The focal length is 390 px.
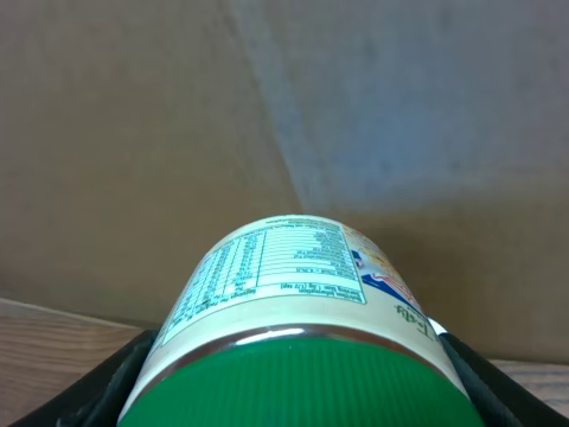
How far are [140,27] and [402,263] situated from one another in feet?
0.552

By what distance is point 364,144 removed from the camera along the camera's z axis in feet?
0.540

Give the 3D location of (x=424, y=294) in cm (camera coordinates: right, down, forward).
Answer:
(8.0, 4.6, 21.5)

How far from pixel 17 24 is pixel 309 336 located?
0.676ft

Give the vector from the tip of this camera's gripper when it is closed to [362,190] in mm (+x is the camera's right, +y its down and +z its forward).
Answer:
(32, -45, 87)

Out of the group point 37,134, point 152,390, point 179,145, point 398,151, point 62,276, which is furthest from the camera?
point 62,276

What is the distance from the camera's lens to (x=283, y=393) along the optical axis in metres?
0.055

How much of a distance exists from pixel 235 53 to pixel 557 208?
0.149 m

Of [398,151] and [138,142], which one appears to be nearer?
[398,151]

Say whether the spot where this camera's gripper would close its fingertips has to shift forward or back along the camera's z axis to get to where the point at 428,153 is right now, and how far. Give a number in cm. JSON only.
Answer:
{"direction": "forward", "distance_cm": 6.3}

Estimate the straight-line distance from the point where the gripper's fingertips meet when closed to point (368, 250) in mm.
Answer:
30

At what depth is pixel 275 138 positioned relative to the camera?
17.8 cm

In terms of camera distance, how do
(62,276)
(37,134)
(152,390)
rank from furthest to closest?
(62,276)
(37,134)
(152,390)

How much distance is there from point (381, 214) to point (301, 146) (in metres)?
0.051

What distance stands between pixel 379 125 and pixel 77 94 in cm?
15.4

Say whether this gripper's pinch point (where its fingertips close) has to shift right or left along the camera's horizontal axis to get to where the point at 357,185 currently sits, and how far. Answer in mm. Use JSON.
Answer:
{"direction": "right", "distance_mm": 30}

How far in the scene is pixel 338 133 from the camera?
166mm

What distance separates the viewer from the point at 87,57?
0.602 ft

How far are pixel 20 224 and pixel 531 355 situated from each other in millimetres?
376

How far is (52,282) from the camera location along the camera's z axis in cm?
37.4

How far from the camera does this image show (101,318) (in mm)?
392

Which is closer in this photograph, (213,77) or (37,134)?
(213,77)

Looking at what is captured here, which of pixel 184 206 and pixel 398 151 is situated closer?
pixel 398 151

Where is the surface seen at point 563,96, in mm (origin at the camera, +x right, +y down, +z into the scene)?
(97, -41, 128)

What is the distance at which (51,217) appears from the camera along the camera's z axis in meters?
0.292

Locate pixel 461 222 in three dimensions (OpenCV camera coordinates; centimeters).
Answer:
(8.3, 0.4, 17.5)

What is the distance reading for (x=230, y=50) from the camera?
15.7 cm
